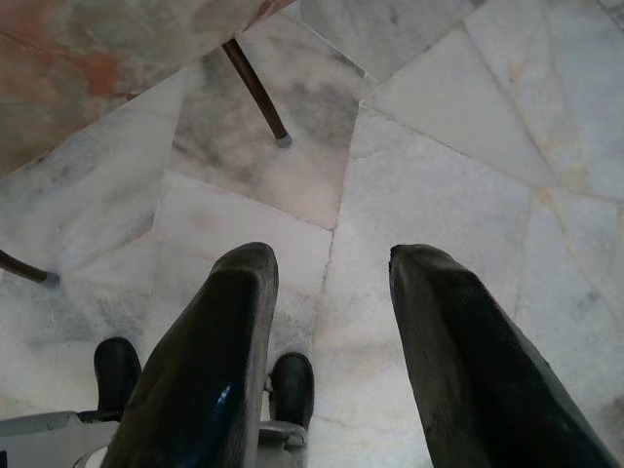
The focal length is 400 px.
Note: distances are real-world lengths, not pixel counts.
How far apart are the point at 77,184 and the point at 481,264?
716 millimetres

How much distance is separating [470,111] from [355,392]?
1.720 feet

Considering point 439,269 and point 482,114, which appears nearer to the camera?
point 439,269

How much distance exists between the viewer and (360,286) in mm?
660

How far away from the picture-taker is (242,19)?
428 mm

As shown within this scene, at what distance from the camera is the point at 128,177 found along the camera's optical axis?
689 millimetres

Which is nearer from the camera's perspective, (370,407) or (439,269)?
(439,269)

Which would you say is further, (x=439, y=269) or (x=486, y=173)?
(x=486, y=173)

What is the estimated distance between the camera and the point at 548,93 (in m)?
0.69

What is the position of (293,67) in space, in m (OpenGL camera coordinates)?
(-0.028, 0.292, -0.704)

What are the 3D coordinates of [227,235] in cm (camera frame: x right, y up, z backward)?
(-14.1, -1.0, -67.4)

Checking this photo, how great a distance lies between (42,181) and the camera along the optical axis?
0.69 meters

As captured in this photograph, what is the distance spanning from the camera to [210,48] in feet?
1.44

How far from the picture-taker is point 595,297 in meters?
0.66

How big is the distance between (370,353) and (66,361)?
0.51 metres

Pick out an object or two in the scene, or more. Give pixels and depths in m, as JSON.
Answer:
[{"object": "pale tiled floor", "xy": [467, 108], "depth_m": 0.694}]

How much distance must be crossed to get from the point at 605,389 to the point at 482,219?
0.34 metres

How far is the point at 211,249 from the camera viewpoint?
67.1 cm
